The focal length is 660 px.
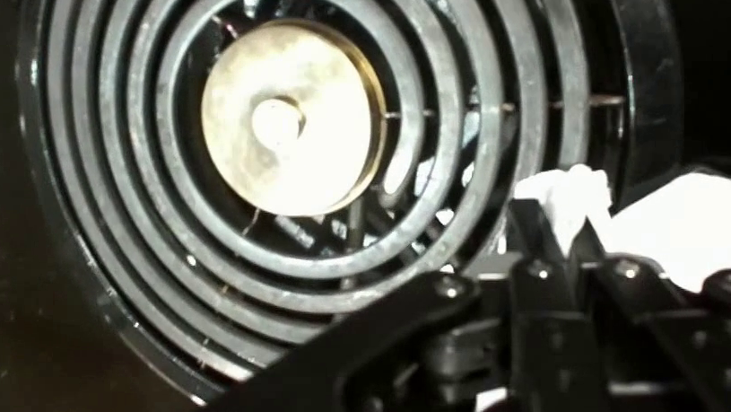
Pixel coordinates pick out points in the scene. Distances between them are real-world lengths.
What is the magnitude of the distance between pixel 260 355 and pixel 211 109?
3.51 inches

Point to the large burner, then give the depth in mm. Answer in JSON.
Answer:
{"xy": [300, 121], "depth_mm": 208}

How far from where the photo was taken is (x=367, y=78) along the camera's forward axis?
204 mm

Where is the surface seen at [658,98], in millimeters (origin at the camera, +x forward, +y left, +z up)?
(173, -81, 30)

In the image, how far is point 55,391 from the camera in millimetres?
306

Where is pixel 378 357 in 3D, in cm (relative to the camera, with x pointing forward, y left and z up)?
(10.3, -0.2, -2.3)

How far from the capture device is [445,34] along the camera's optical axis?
18.9cm

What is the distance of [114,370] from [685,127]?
241mm

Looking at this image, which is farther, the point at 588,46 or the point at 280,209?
the point at 280,209

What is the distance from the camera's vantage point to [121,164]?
9.63 inches

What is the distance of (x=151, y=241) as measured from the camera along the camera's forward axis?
0.249 meters

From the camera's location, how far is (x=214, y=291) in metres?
0.243

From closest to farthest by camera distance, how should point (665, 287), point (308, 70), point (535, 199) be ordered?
point (665, 287)
point (535, 199)
point (308, 70)

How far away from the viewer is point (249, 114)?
0.710 ft

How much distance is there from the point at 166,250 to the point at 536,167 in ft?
0.453

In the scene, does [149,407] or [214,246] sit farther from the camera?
[149,407]

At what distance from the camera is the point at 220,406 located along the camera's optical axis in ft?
0.310

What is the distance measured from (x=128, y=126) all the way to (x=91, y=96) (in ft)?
0.056
